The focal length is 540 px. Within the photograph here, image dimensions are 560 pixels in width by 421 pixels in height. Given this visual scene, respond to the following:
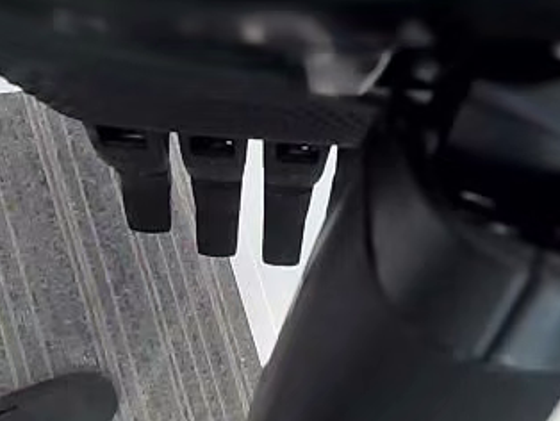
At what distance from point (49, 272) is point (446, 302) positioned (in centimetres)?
57.3

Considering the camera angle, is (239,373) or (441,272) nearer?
(441,272)

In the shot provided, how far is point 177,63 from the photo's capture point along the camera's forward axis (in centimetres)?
5.9

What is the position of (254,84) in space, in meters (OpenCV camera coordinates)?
(-0.003, -0.014, 0.062)

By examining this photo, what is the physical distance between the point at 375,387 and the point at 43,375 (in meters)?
0.56

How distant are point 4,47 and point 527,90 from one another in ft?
0.18

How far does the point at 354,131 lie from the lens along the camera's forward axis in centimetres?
7.4

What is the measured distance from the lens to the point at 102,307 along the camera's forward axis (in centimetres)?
57.0

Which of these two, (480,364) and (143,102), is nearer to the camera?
(480,364)

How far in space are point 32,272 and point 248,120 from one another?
54.9 cm

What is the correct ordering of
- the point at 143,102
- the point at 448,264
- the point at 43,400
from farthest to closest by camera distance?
the point at 43,400, the point at 143,102, the point at 448,264

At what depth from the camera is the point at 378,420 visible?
0.196 feet

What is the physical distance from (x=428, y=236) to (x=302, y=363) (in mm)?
23

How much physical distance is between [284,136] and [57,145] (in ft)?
1.85

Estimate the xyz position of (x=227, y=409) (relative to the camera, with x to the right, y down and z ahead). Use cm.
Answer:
(-5.8, 22.1, 58.5)

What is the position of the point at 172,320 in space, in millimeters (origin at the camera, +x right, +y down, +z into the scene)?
(-117, 120, 586)

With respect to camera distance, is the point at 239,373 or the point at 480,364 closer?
the point at 480,364

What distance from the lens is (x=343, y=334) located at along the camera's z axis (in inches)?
2.36

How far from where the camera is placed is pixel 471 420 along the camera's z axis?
0.06 metres

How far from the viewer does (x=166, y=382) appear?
57.3 cm

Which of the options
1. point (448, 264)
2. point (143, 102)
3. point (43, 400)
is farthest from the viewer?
point (43, 400)

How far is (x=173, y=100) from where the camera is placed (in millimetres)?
73

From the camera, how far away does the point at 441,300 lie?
0.175ft
